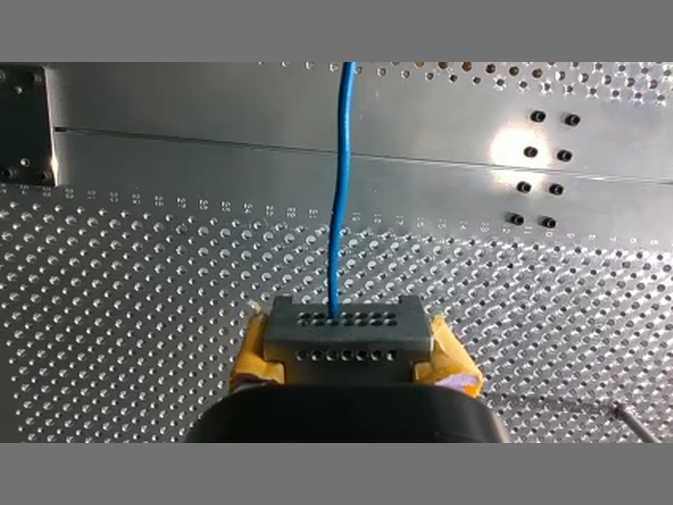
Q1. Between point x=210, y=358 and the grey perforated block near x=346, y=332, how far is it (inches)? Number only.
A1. 15.6

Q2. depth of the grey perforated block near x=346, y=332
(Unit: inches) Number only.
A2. 4.7

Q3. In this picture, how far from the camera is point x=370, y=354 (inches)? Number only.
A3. 4.6

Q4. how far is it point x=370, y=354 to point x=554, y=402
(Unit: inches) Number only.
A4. 18.1

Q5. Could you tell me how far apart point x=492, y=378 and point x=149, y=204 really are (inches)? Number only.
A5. 14.8

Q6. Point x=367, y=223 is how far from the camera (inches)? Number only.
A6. 17.4

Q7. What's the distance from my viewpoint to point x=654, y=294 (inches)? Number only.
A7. 18.3

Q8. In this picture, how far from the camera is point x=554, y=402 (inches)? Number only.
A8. 19.8

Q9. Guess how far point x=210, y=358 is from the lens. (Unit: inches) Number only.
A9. 19.1

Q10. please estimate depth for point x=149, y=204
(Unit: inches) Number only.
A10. 17.2

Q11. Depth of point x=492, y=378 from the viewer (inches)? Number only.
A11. 19.4

